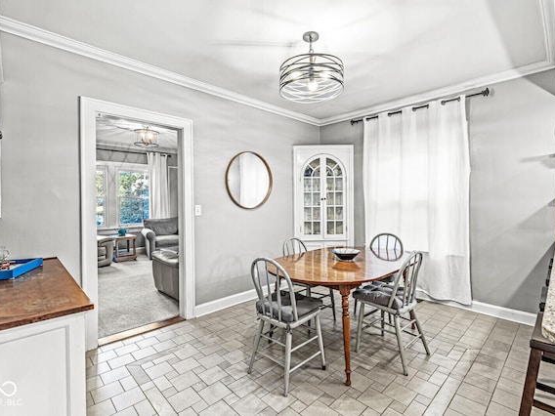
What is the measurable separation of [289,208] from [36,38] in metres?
3.26

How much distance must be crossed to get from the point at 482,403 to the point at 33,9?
3.98 metres

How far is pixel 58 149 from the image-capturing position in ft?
7.97

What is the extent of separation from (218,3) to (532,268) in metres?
3.71

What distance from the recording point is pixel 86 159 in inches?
100

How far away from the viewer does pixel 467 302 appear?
337 centimetres

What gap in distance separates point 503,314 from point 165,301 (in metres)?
3.94

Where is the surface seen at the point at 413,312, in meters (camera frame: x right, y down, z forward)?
(1.11, 0.86, 2.43)

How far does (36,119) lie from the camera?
2.33 meters

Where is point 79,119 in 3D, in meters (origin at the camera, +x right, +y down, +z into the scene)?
(-1.68, -0.75, 2.53)

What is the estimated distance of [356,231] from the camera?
4.50 m

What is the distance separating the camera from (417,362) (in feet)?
7.73

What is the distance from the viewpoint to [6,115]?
86.5 inches

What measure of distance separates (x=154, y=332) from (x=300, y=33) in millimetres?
3018

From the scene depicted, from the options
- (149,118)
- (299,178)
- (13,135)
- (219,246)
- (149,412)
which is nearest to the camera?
(149,412)

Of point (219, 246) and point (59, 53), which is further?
point (219, 246)

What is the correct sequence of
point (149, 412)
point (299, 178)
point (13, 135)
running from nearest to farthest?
point (149, 412)
point (13, 135)
point (299, 178)

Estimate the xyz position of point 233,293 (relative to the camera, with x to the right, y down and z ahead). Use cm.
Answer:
(-55, 107, 371)

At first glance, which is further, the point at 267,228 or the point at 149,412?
the point at 267,228

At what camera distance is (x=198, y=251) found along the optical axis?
3.36m

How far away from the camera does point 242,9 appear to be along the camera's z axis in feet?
6.83

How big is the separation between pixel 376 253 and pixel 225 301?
1.86m

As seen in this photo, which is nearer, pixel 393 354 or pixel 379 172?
pixel 393 354
